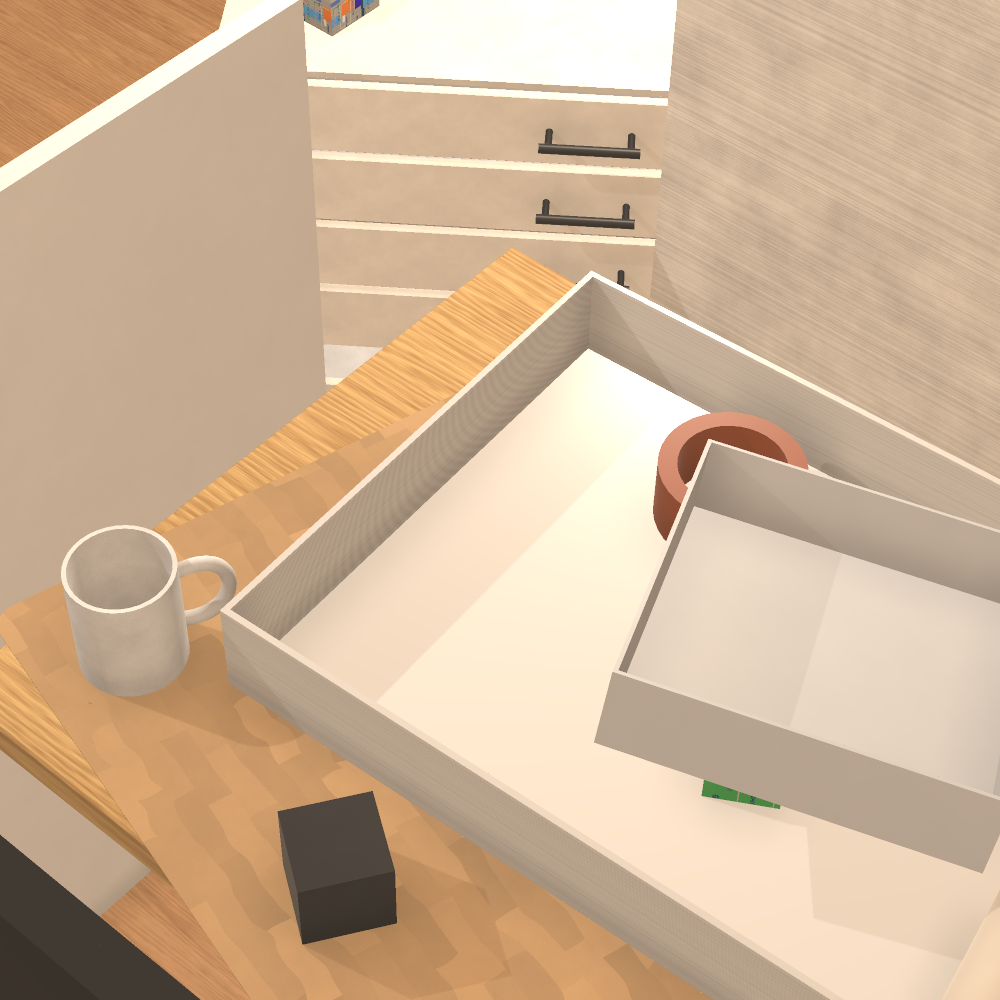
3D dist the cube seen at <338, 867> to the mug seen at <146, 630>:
0.21 m.
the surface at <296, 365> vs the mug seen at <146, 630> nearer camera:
The mug seen at <146, 630>.
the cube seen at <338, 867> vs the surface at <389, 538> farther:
The surface at <389, 538>.
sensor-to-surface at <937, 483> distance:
1.49 m.
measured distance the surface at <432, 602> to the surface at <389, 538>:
0.06 m.
